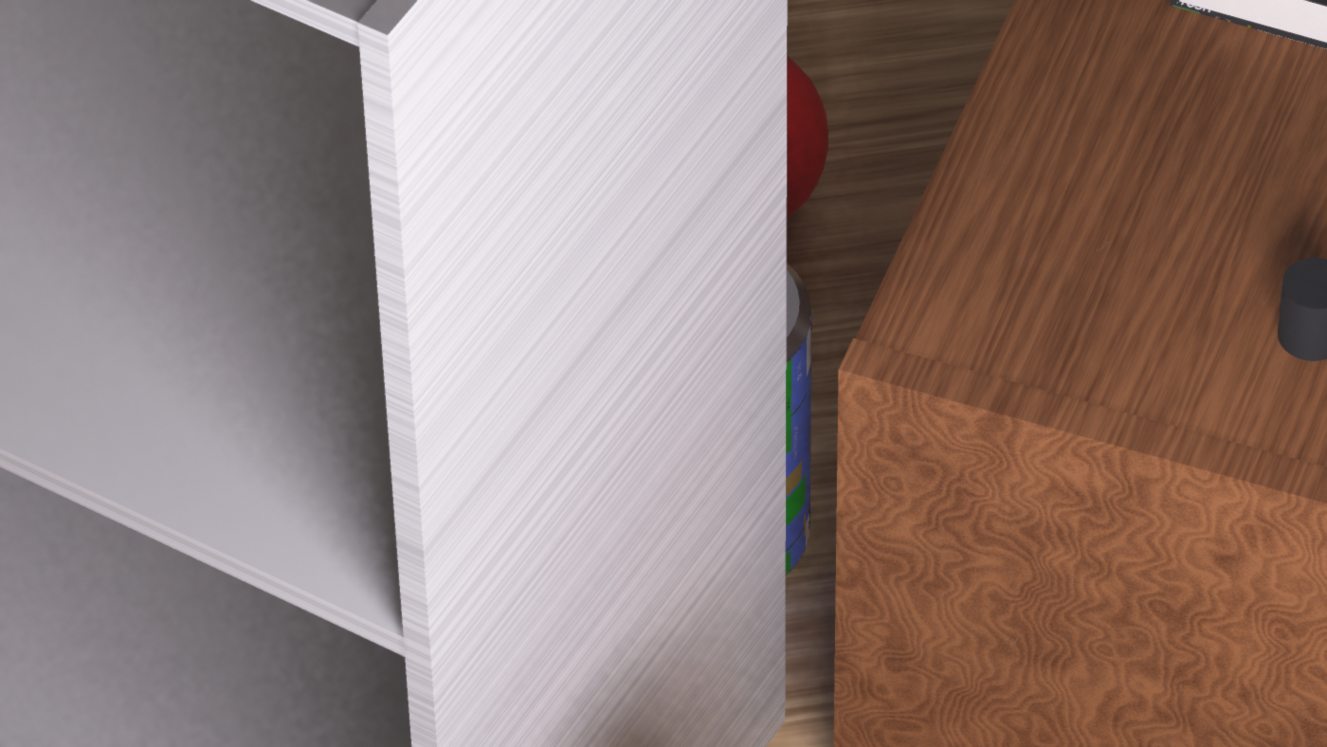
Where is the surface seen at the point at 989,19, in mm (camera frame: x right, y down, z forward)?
(123, -133, 2270)

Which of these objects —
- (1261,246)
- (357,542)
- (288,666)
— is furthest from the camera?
(288,666)

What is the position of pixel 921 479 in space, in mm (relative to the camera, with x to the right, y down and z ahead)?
(81, 33, 1891)

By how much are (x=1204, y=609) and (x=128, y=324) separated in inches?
13.74

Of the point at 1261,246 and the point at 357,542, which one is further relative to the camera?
the point at 1261,246

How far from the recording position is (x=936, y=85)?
2.248 metres

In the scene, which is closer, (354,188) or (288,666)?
(354,188)

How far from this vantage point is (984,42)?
89.07 inches

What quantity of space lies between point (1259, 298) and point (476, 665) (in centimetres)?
28.6

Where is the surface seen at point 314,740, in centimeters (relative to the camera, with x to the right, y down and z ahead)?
(-11.8, 12.4, 204.0)

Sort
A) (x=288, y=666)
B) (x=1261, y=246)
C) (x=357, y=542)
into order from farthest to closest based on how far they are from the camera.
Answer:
(x=288, y=666) → (x=1261, y=246) → (x=357, y=542)

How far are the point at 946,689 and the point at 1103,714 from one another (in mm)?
54

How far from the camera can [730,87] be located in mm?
1776

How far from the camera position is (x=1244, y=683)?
190.8 cm

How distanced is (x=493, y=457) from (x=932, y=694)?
11.57 inches

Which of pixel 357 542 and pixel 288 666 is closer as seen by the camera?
pixel 357 542

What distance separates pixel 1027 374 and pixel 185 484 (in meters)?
0.269

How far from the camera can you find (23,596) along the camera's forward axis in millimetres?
2083

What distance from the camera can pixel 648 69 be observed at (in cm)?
171.3

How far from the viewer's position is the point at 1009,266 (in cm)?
189.4

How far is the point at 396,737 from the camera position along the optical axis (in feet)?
6.695

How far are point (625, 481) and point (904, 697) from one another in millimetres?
191

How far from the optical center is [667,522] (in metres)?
1.874
